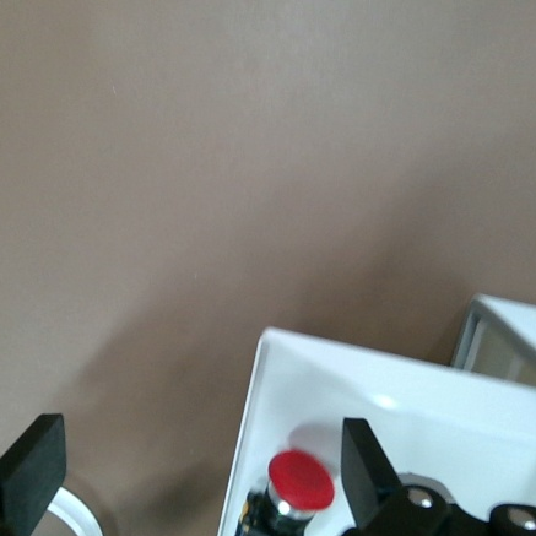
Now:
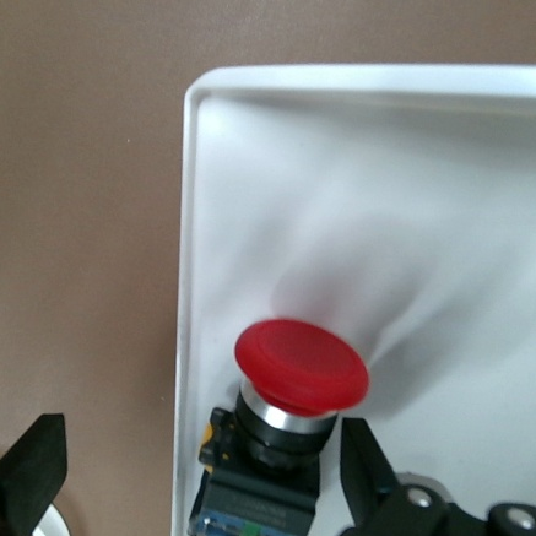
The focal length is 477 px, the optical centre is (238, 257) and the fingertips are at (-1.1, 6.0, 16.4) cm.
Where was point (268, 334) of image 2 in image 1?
[285, 459]
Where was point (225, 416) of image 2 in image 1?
[255, 497]
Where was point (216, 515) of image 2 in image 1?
out of view
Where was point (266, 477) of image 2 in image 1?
out of view
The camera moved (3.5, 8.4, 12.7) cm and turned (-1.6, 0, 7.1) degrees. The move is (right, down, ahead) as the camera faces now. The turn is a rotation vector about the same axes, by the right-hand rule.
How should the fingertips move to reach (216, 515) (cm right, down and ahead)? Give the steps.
In image 1: out of view, so can't triangulate
Estimated depth ≈ 14.5 cm
Right of the camera ≈ -0.7 cm
Down from the camera ≈ 8.0 cm
From the fingertips = (right, down, depth) - fingertips = (-0.7, 8.0, 14.5) - (-1.1, 6.0, 16.4) = (0.4, 2.0, -1.9) cm
Is that point where the fingertips would close? maybe
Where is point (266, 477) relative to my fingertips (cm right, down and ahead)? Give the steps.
In image 1: out of view, so can't triangulate
Estimated depth ≈ 14.5 cm
Right of the camera = (x - centre x) * depth / focal length = (266 - 238) * 14.5 / 477 = 0.9 cm
Down from the camera = (y - centre y) * depth / focal length = (477 - 257) * 14.5 / 477 = 6.7 cm
From the fingertips = (right, down, depth) - fingertips = (0.9, 6.7, 14.5) - (-1.1, 6.0, 16.4) = (2.0, 0.7, -1.9) cm
Is that point where the fingertips would close? yes
